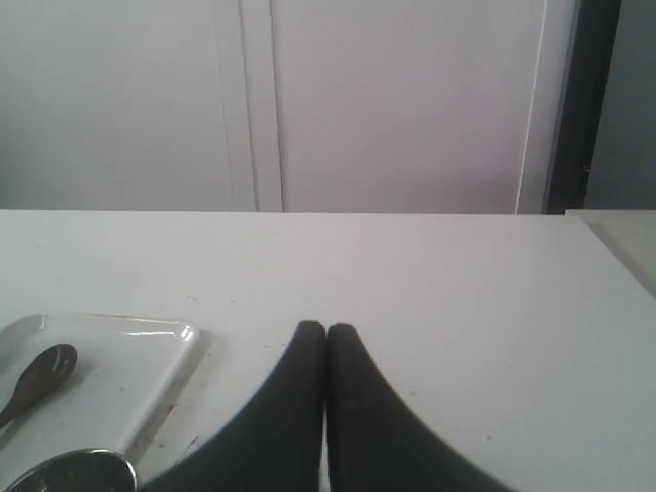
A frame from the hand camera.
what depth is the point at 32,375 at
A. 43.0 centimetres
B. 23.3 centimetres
A.

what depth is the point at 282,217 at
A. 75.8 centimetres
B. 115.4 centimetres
A.

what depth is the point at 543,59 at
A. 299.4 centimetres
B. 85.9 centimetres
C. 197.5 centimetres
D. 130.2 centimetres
B.

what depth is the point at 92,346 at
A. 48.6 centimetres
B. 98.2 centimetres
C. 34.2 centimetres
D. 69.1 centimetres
A.

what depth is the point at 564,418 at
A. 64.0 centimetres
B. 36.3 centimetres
B.

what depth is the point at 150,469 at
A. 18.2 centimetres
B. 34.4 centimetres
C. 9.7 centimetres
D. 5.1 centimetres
B.

